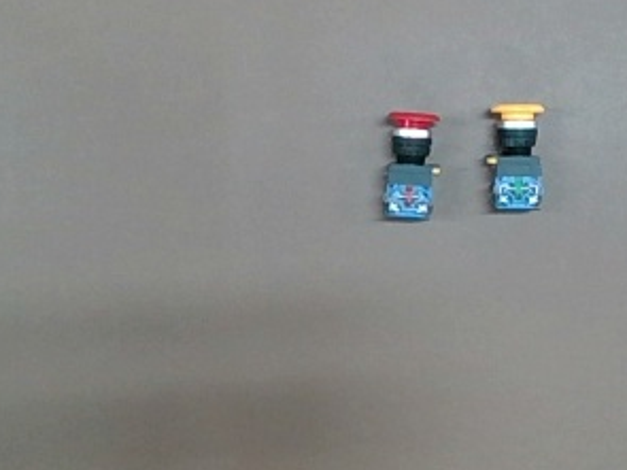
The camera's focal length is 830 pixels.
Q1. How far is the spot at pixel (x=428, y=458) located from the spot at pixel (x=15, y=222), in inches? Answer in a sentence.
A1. In the real scene, the spot at pixel (x=428, y=458) and the spot at pixel (x=15, y=222) are separated by 14.3 inches, point to point.

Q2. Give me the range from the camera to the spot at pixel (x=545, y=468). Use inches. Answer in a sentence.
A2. The distance between the lens and the spot at pixel (x=545, y=468) is 24.5 inches.

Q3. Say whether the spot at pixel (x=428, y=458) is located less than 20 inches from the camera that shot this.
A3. no

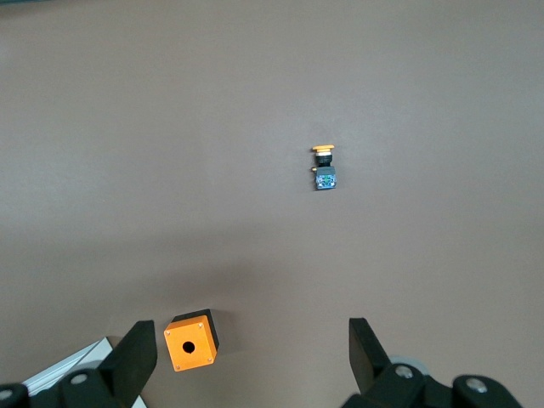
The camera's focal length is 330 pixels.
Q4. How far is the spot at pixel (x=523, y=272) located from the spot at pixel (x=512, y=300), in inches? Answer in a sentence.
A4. In the real scene, the spot at pixel (x=523, y=272) and the spot at pixel (x=512, y=300) are separated by 2.3 inches, point to point.

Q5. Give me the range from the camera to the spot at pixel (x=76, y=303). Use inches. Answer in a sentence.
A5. The distance between the lens and the spot at pixel (x=76, y=303) is 25.0 inches.

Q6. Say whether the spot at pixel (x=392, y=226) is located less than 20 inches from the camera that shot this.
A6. no

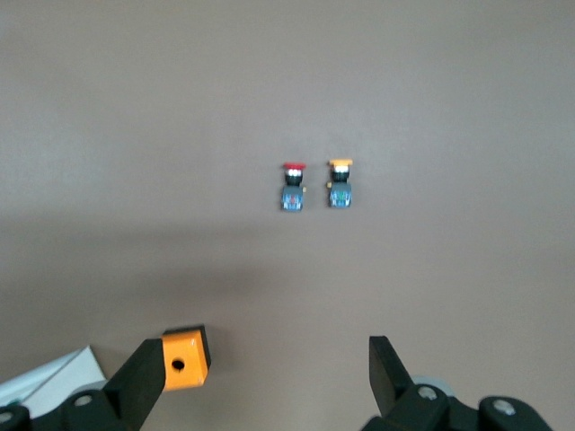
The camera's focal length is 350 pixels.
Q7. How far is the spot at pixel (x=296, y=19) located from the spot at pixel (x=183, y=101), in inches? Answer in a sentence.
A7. In the real scene, the spot at pixel (x=296, y=19) and the spot at pixel (x=183, y=101) are separated by 9.0 inches, point to point.

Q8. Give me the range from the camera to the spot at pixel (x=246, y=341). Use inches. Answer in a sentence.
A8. The distance between the lens and the spot at pixel (x=246, y=341) is 24.6 inches.

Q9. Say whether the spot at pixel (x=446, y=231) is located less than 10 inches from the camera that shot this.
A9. no

